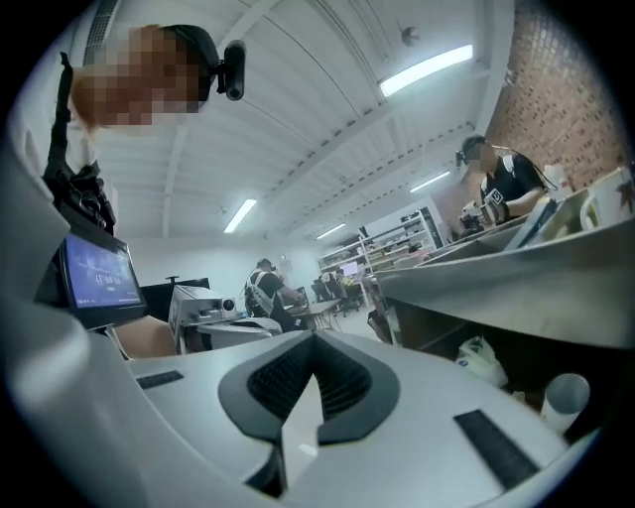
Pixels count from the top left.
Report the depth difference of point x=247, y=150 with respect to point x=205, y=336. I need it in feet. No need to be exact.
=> 5 ft.
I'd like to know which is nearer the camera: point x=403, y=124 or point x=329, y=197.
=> Point x=403, y=124.
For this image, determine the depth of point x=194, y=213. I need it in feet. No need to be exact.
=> 7 ft.
